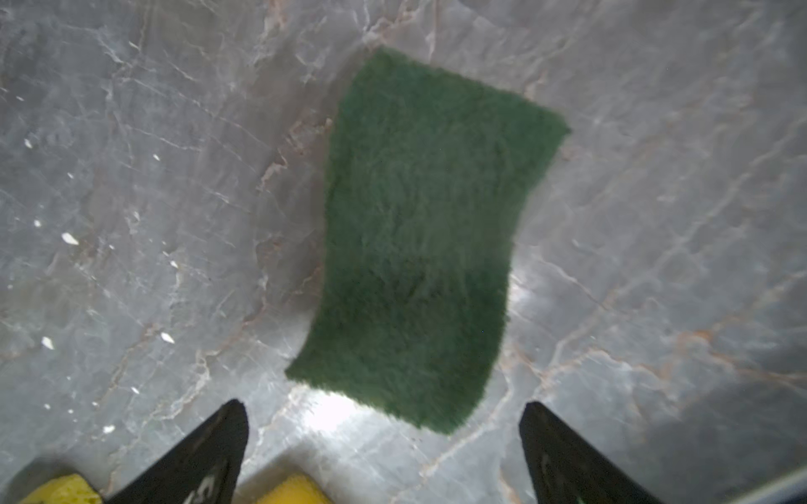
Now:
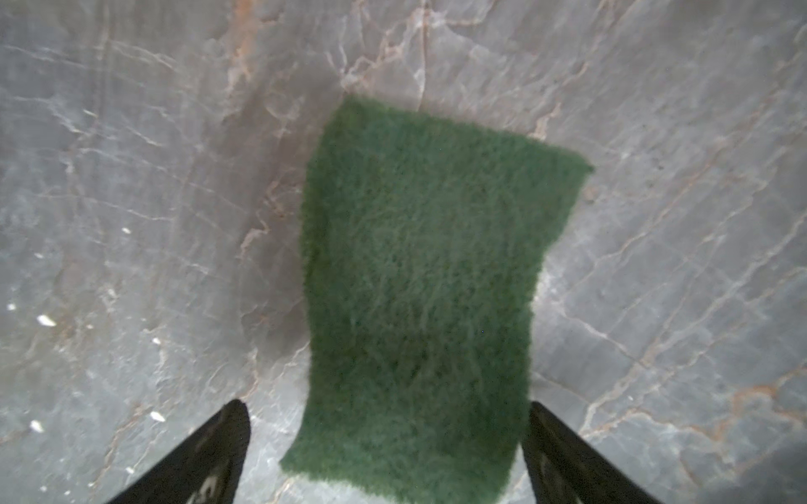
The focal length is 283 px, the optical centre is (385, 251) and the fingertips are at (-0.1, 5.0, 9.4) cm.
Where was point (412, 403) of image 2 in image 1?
[407, 319]
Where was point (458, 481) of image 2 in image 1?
[440, 395]
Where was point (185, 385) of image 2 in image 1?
[196, 308]
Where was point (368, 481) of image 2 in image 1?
[362, 392]
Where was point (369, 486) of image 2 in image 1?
[362, 397]
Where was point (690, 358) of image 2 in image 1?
[643, 303]
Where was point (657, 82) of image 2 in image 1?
[625, 61]
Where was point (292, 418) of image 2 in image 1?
[294, 343]
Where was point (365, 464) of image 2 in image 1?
[361, 376]
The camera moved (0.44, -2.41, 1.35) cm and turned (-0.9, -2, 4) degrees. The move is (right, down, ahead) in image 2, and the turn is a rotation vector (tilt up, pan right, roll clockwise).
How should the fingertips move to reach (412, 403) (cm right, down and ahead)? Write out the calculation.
In image 1: (407, 319)
Lens distortion: small
With the camera's turn undone = (407, 319) rotated by (0.9, 2, -4) degrees = (421, 313)
Parallax in y = 313 - 403 = -90 px
Pixels from centre = 313 - 251 = 62 px
Depth = (focal length * move down - pixels from centre * move ahead) / parallax = (283 * (-2.41) - 62 * 1.35) / (-90) = (-682.03 - 83.7) / (-90) = -765.73 / (-90) = 8.5 cm
Right of the camera ≈ 0.8 cm
Down from the camera ≈ 4.3 cm
From the fingertips = (right, down, depth) - fingertips = (0.8, 4.3, 8.5) - (-0.1, 5.0, 9.4) = (0.9, -0.7, -0.9) cm
Is that point where the fingertips would close? maybe
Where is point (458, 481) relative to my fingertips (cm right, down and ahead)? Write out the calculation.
In image 1: (440, 395)
Lens distortion: small
With the camera's turn undone = (440, 395) rotated by (0.9, 2, -4) degrees = (460, 386)
Parallax in y = 386 - 481 = -95 px
Pixels from centre = 386 - 251 = 135 px
Depth = (focal length * move down - pixels from centre * move ahead) / parallax = (283 * (-2.41) - 135 * 1.35) / (-95) = (-682.03 - 182.25) / (-95) = -864.28 / (-95) = 9.1 cm
Right of the camera ≈ 2.4 cm
Down from the camera ≈ 6.9 cm
From the fingertips = (right, down, depth) - fingertips = (2.4, 6.9, 9.1) - (-0.1, 5.0, 9.4) = (2.5, 1.9, -0.3) cm
Is that point where the fingertips would close? maybe
